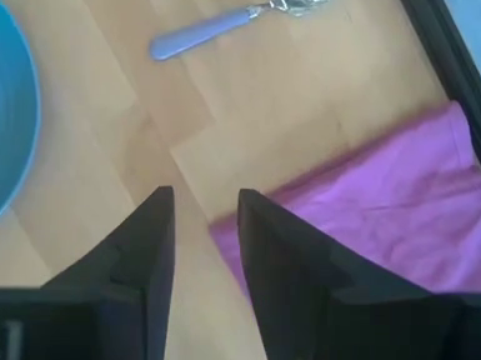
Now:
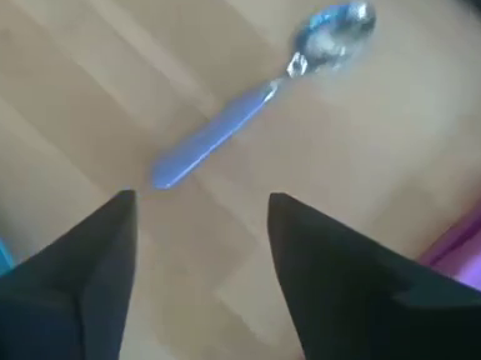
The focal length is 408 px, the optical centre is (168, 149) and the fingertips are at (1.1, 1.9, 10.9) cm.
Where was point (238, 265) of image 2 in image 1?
[193, 134]
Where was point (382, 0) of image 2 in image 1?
out of view
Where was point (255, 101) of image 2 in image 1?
[241, 16]
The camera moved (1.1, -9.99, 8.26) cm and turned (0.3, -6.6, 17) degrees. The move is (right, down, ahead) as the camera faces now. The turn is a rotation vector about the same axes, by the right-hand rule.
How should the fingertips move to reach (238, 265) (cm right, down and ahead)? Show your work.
Match in image 1: (193, 134)
Lens distortion: small
Without the rotation = (193, 134) rotated by (-0.3, 6.6, -17) degrees = (235, 122)
Shift in y = 122 - 265 = -143 px
Pixels from centre = 122 - 149 = -27 px
Depth = (focal length * move down - pixels from centre * move ahead) / shift = (408 * (-9.99) - (-27) * 8.26) / (-143) = (-4075.92 - (-223.02)) / (-143) = -3852.9 / (-143) = 26.9 cm
Right of the camera = (x - centre x) * depth / focal length = (238 - 168) * 26.9 / 408 = 4.6 cm
Down from the camera = (y - centre y) * depth / focal length = (265 - 149) * 26.9 / 408 = 7.6 cm
From the fingertips = (right, down, depth) - fingertips = (4.6, 7.6, 26.9) - (1.1, 1.9, 10.9) = (3.5, 5.7, 16.0) cm
Between the fingers? no
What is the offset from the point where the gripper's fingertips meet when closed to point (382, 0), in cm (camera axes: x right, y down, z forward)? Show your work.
Match in image 1: out of view, so can't triangulate
Depth by eye ≈ 25.6 cm
Right of the camera ≈ 13.6 cm
Down from the camera ≈ -9.5 cm
From the fingertips = (right, down, depth) - fingertips = (13.6, -9.5, 25.6) - (1.1, 1.9, 10.9) = (12.5, -11.4, 14.7) cm
Between the fingers? no
